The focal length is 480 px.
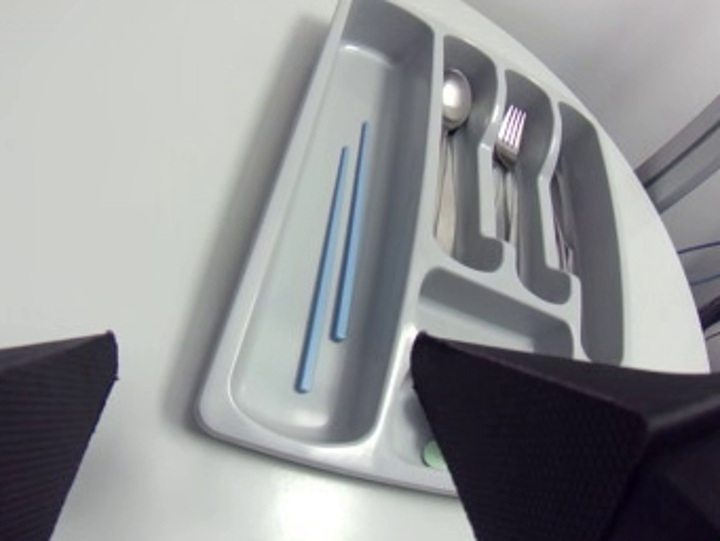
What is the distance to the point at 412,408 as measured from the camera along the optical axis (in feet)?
0.90

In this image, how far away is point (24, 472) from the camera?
0.202 ft

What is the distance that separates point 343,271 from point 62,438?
8.73 inches

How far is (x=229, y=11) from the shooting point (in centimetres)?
35.9

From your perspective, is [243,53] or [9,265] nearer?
[9,265]

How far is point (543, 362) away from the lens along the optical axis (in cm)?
8.0

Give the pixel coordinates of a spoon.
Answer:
(452, 89)

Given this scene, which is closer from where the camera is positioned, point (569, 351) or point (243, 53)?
point (569, 351)

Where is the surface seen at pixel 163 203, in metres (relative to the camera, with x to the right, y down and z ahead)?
(-0.114, -0.038, 0.261)

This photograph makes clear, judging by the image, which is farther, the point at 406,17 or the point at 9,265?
the point at 406,17

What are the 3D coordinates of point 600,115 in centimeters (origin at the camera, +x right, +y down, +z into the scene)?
(44.7, -26.2, 76.1)

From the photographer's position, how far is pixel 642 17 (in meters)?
0.58

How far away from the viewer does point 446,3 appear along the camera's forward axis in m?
0.54

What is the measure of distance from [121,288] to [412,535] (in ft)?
0.69

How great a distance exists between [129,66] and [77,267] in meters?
0.16

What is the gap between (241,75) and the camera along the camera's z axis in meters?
0.33

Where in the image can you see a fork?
[507, 136]

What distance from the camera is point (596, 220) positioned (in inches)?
15.44

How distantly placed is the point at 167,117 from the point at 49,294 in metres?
0.14
